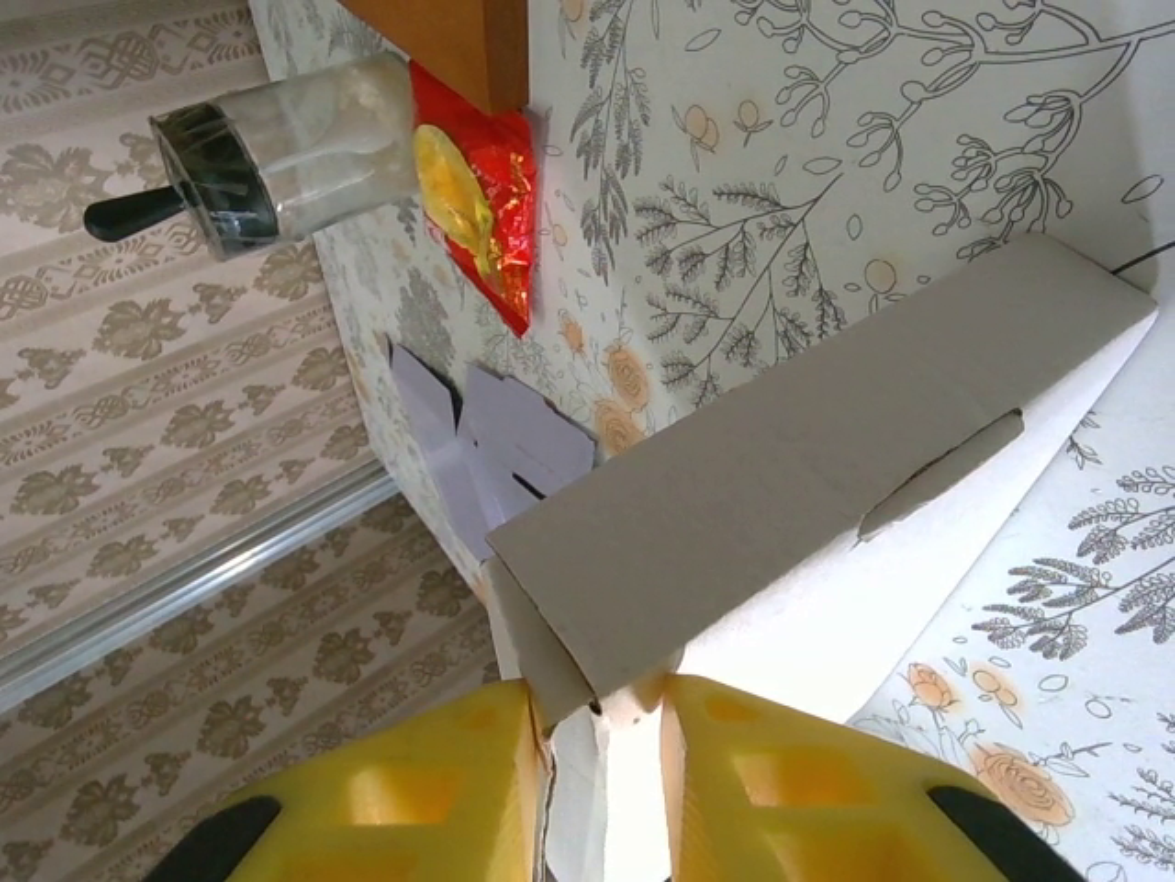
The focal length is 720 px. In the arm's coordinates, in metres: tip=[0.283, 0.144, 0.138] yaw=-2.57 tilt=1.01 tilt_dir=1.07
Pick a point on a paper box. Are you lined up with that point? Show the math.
Paper box: at (777, 542)
Going straight down, the gripper lands at: (602, 713)
Gap right in the image ≈ -0.001 m
Gap up in the image ≈ 0.011 m
Image right, in the arm's axes = (cos(yaw), sin(yaw)) = (cos(-2.57), sin(-2.57)) = (-0.841, -0.541)
Image up, in the arm's axes = (-sin(yaw), cos(yaw)) = (0.541, -0.841)
Move = gap right * image right + gap up * image up = -0.001 * (-0.841, -0.541) + 0.011 * (0.541, -0.841) = (0.007, -0.009) m
New position = tip + move = (0.283, 0.144) + (0.007, -0.009) = (0.290, 0.135) m
Distance to move = sqrt(0.007^2 + (-0.009)^2) = 0.011 m
Lined up (within 0.02 m)? 0.011 < 0.02, so yes
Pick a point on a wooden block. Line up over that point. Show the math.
Wooden block: at (470, 45)
Going straight down, the gripper lands at: (602, 713)
Gap right in the image ≈ -0.209 m
Gap up in the image ≈ -0.001 m
Image right, in the arm's axes = (cos(yaw), sin(yaw)) = (cos(-2.57), sin(-2.57)) = (-0.841, -0.541)
Image up, in the arm's axes = (-sin(yaw), cos(yaw)) = (0.541, -0.841)
Move = gap right * image right + gap up * image up = -0.209 * (-0.841, -0.541) + (-0.001) * (0.541, -0.841) = (0.175, 0.114) m
New position = tip + move = (0.283, 0.144) + (0.175, 0.114) = (0.458, 0.258) m
Distance to move = sqrt(0.175^2 + 0.114^2) = 0.209 m
Lined up before moving (within 0.02 m)? 0.209 >= 0.02, so no
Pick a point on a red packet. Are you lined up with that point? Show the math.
Red packet: at (496, 146)
Going straight down, the gripper lands at: (602, 713)
Gap right in the image ≈ -0.206 m
Gap up in the image ≈ -0.038 m (as if seen from straight overhead; perspective puts the point's pixel above the landing spot)
Image right, in the arm's axes = (cos(yaw), sin(yaw)) = (cos(-2.57), sin(-2.57)) = (-0.841, -0.541)
Image up, in the arm's axes = (-sin(yaw), cos(yaw)) = (0.541, -0.841)
Move = gap right * image right + gap up * image up = -0.206 * (-0.841, -0.541) + (-0.038) * (0.541, -0.841) = (0.153, 0.143) m
New position = tip + move = (0.283, 0.144) + (0.153, 0.143) = (0.436, 0.287) m
Distance to move = sqrt(0.153^2 + 0.143^2) = 0.209 m
Lined up (within 0.02 m)? 0.209 >= 0.02, so no
